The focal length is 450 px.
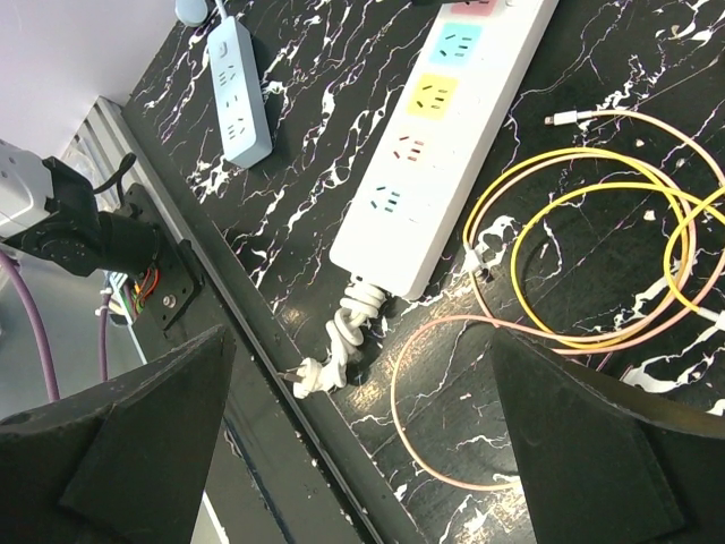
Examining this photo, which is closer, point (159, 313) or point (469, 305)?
point (469, 305)

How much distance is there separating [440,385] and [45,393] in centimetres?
56.4

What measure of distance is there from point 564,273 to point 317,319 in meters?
0.20

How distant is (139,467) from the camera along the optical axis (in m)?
0.09

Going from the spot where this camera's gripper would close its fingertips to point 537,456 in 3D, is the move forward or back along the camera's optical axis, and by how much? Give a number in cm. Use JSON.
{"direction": "back", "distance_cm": 4.0}

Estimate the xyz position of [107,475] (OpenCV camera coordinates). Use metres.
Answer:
(-0.045, 0.035, 0.076)

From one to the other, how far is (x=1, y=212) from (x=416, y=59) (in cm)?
36.5

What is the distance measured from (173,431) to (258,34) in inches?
19.90

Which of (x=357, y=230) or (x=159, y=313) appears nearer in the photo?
(x=357, y=230)

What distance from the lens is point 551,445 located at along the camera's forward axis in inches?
3.98

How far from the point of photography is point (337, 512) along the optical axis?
0.34m

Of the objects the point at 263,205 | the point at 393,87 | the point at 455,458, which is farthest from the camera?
the point at 263,205

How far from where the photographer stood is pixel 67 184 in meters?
0.40

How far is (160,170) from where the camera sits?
0.55 meters

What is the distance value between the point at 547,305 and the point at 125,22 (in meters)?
0.67

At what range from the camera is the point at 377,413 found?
1.127 ft

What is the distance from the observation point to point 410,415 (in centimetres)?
33.0

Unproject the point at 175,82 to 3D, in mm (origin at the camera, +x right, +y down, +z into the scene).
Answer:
(-247, -250, 566)

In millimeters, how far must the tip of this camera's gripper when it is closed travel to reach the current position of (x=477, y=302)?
187

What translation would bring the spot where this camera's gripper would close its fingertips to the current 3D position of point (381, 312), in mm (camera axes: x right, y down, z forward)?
(13, 9, 207)

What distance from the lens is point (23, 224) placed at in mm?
370

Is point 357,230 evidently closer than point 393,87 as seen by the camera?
Yes

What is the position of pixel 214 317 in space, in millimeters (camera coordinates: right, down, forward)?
(-154, 42, 449)

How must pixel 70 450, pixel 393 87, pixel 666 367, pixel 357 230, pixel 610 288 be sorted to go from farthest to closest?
1. pixel 393 87
2. pixel 357 230
3. pixel 610 288
4. pixel 666 367
5. pixel 70 450

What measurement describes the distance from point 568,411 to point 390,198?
0.26 metres

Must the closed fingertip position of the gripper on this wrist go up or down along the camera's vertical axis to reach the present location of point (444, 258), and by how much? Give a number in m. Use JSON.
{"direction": "up", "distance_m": 0.033}

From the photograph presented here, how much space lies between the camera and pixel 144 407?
89 mm
